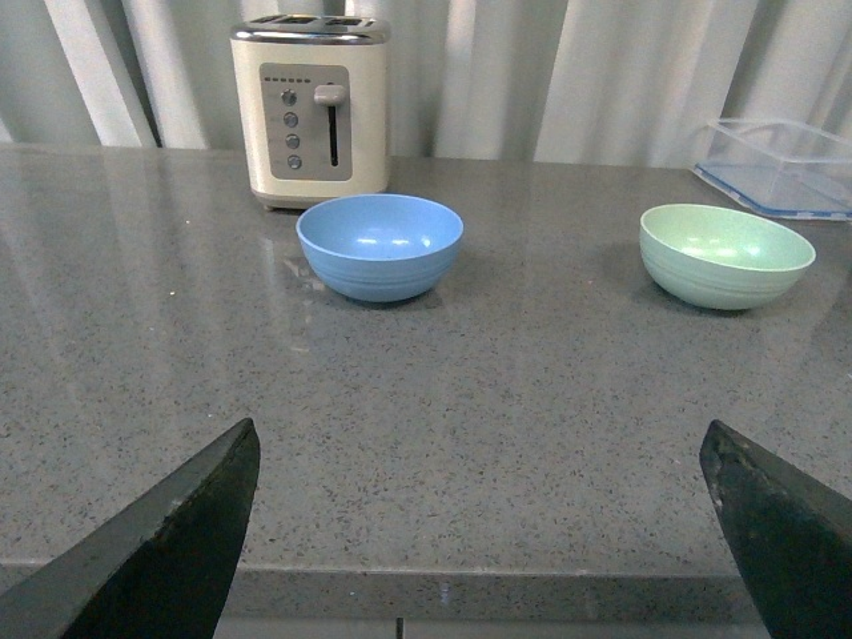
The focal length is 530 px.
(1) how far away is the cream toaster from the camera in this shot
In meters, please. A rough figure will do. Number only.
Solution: 0.51
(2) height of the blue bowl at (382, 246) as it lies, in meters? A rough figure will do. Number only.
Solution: 0.06
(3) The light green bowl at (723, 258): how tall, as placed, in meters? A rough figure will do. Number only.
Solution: 0.05
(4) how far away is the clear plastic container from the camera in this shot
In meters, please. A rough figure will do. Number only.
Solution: 0.62
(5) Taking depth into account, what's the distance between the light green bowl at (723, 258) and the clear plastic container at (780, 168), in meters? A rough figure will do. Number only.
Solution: 0.23
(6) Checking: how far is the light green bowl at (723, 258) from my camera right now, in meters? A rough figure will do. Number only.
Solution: 0.49
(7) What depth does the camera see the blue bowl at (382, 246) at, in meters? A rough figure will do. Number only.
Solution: 0.49
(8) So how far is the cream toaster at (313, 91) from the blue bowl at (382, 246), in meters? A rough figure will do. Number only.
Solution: 0.17
